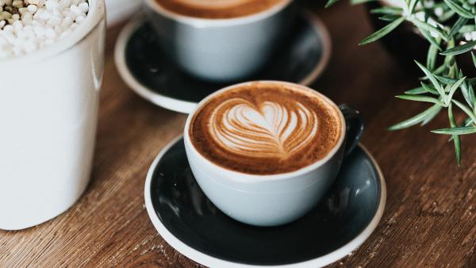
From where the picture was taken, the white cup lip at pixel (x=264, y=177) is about 42.4 centimeters away.
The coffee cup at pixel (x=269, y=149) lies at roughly 44.7 centimeters from the camera.
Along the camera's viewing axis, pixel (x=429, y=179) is 50.1 centimeters out.
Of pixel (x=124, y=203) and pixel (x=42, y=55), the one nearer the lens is pixel (x=42, y=55).
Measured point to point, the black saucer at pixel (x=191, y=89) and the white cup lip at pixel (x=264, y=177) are 17.4 centimeters apart.
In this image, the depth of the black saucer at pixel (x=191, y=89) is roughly 58.2 centimeters.
